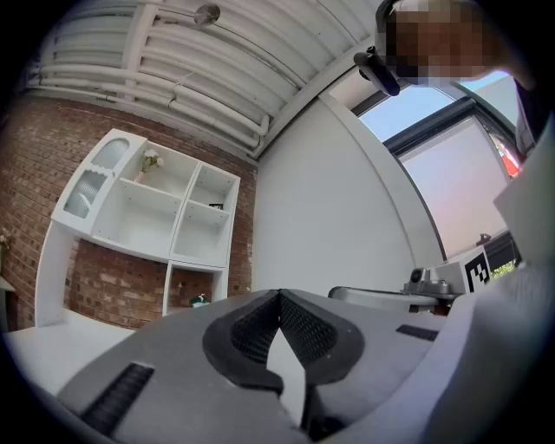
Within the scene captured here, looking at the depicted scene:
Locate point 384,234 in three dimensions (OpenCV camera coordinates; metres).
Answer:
(0.443, 0.053, 0.459)

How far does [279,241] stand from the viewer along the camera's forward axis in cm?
93.8

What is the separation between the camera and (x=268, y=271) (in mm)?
933

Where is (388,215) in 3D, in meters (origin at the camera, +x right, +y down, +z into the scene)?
(0.471, -0.027, 0.462)

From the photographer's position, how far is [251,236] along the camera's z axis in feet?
4.079

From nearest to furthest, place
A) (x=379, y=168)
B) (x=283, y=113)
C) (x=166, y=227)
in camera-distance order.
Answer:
(x=379, y=168) → (x=166, y=227) → (x=283, y=113)

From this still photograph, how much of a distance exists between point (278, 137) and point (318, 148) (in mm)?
845

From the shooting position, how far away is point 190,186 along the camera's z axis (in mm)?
689

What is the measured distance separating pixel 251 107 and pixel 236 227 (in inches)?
57.13

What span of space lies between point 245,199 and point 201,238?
0.647m

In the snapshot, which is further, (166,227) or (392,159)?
(166,227)

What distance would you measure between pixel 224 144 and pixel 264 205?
0.935m

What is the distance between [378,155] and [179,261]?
1123mm

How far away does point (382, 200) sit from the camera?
1.629ft

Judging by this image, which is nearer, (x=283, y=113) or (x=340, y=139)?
(x=340, y=139)

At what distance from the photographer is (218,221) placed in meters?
0.884

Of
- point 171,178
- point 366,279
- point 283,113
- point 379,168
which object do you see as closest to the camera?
point 366,279

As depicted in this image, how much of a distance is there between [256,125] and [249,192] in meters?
0.719

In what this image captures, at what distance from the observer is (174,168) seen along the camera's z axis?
2.528ft

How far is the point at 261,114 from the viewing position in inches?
54.01

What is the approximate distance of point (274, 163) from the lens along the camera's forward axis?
4.458ft

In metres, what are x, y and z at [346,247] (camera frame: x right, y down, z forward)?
(0.323, 0.123, 0.576)

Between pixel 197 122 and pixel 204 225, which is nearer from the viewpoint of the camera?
pixel 204 225
